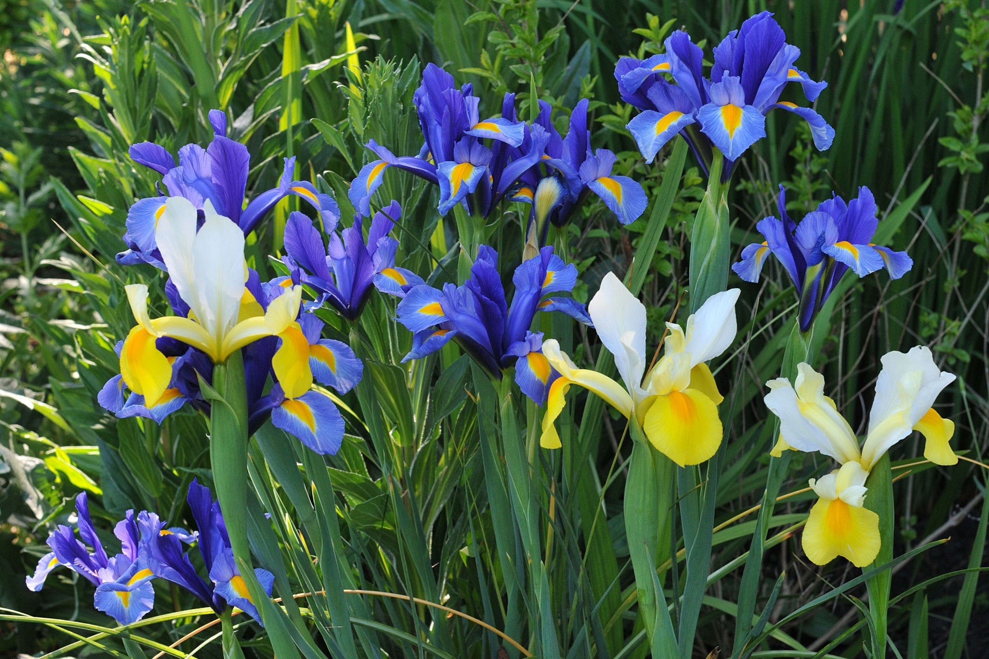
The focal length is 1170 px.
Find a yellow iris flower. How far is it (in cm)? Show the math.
Position in the image: (841, 445)
Edge pixels: (806, 553), (913, 348)
Size in pixels = sqrt((913 - 806)^2 + (553 - 348)^2) = 231 px
True size: about 10.7 cm
Depth = focal length * true size / size in pixels = 1170 * 10.7 / 231 = 54.2 cm
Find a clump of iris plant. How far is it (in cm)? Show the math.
Position in the image: (151, 559)
Edge pixels: (45, 555), (272, 575)
Size in pixels = sqrt((272 - 45)^2 + (575 - 555)^2) = 228 px
True size: about 12.7 cm
Depth = focal length * true size / size in pixels = 1170 * 12.7 / 228 = 65.2 cm
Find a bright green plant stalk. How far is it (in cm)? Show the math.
Position in the image: (648, 531)
Edge pixels: (634, 422), (664, 655)
Size in pixels = sqrt((664 - 634)^2 + (655 - 422)^2) = 235 px
True size: about 11.1 cm
Depth = focal length * true size / size in pixels = 1170 * 11.1 / 235 = 55.3 cm
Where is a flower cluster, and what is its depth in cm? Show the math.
Position in the image: (504, 162)
Edge pixels: (370, 141), (640, 186)
Size in pixels = sqrt((640 - 370)^2 + (186 - 141)^2) = 274 px
True size: about 15.0 cm
Depth = focal length * true size / size in pixels = 1170 * 15.0 / 274 = 64.1 cm
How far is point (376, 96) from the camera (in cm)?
71.6
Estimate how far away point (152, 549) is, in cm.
65.0
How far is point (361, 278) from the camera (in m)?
0.633
